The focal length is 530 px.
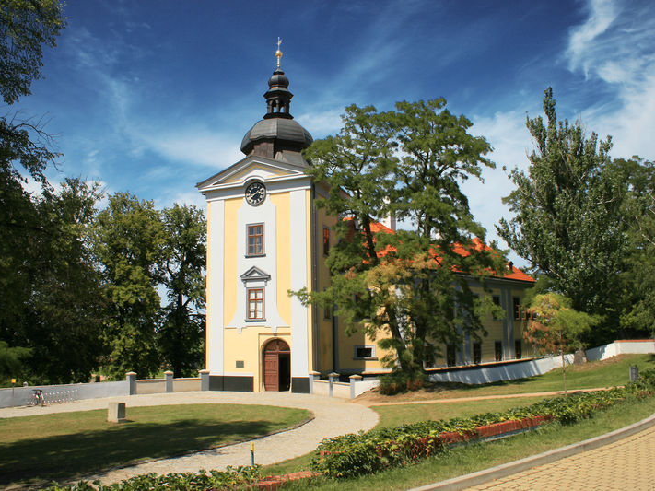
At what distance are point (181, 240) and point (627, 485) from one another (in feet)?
116

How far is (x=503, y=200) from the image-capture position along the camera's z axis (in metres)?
46.1

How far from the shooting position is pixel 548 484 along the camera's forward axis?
26.5ft

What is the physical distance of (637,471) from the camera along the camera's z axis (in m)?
8.74

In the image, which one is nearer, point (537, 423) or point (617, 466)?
point (617, 466)

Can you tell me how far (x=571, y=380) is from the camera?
2716 centimetres

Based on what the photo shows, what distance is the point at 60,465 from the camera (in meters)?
12.1

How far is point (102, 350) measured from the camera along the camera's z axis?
35.7m

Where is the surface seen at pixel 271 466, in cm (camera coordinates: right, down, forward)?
(-119, 467, 1120)

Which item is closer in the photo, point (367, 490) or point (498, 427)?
point (367, 490)

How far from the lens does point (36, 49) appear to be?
12.1m

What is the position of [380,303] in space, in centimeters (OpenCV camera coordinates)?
(248, 270, 2458)

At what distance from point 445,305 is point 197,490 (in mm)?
19717

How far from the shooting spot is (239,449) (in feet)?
44.8

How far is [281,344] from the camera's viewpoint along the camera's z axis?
29.9 m

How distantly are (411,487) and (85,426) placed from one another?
1458 cm

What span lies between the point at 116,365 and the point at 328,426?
22.8 m

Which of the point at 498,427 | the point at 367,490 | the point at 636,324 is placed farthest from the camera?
the point at 636,324

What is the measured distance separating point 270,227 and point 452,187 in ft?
35.6

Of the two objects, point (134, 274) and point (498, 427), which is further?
point (134, 274)

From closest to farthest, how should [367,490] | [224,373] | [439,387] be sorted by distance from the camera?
[367,490], [439,387], [224,373]

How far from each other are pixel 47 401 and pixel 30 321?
9.07 meters

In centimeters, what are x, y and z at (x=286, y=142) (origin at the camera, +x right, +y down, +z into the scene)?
(-262, -653, 3348)
